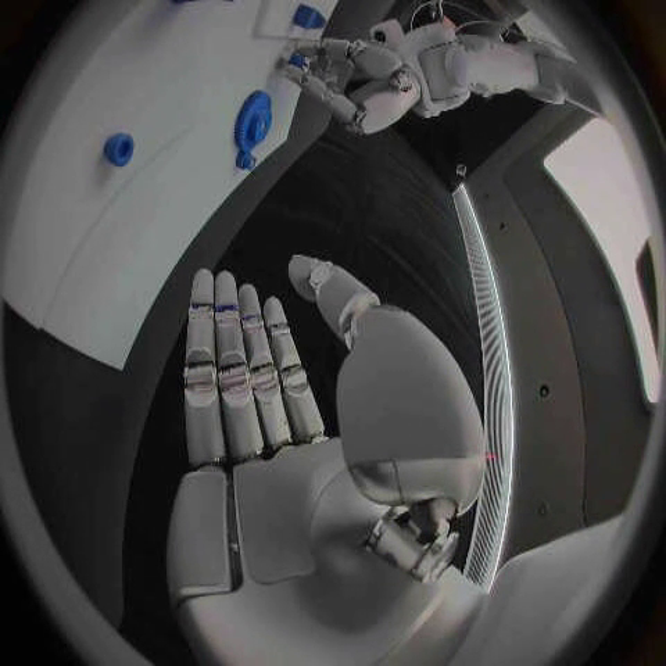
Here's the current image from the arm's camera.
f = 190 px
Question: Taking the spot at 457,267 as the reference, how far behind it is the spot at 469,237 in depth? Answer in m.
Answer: approx. 0.34 m

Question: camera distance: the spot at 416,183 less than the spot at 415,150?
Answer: yep

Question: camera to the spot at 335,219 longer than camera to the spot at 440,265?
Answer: nope

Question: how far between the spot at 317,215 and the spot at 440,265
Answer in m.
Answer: approx. 1.02 m

